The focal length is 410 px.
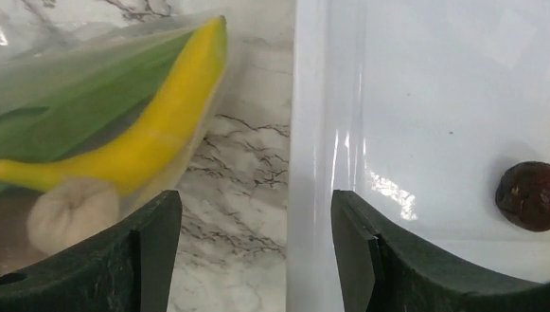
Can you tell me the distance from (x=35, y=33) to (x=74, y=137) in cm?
11.0

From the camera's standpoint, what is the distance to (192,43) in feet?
0.858

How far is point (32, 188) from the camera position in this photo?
0.797 feet

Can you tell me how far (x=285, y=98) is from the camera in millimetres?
317

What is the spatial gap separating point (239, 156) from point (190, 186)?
43mm

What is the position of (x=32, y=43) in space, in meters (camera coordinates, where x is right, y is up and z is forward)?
(-0.186, 0.087, 0.311)

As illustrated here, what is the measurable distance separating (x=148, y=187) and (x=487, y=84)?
0.266 metres

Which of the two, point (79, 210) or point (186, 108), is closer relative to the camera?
point (79, 210)

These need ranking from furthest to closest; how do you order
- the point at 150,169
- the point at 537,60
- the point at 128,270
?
the point at 537,60
the point at 150,169
the point at 128,270

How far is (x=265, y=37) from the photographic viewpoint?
316 mm

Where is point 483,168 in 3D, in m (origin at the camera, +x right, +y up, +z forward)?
(0.163, -0.010, 0.320)

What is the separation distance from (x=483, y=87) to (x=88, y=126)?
29.2 cm

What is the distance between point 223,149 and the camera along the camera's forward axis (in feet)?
1.041

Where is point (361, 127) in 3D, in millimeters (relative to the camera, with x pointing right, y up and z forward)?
(67, 22, 318)

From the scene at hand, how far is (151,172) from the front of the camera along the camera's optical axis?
0.260 meters

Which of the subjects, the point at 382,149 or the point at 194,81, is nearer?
the point at 194,81

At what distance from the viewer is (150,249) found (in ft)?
0.360

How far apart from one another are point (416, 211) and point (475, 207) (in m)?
0.047

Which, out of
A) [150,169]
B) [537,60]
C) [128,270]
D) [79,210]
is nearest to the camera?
[128,270]

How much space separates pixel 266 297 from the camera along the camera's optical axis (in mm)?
322

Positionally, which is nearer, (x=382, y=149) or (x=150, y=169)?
(x=150, y=169)

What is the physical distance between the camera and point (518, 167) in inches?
11.74

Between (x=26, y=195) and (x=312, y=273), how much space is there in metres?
0.205
